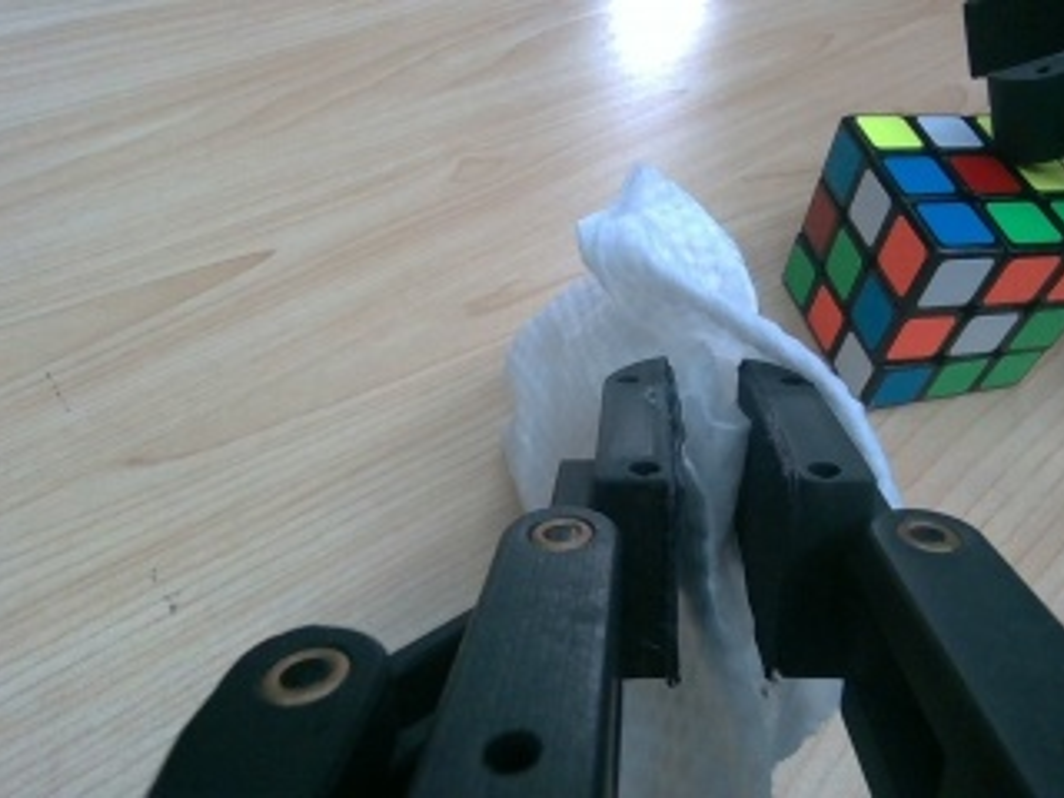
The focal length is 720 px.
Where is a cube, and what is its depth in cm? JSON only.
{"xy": [959, 247], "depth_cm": 16.0}
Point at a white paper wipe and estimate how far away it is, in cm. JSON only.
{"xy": [666, 307], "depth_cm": 11.5}
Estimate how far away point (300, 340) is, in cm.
19.5
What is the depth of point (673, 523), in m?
0.078
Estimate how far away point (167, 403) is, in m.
0.178
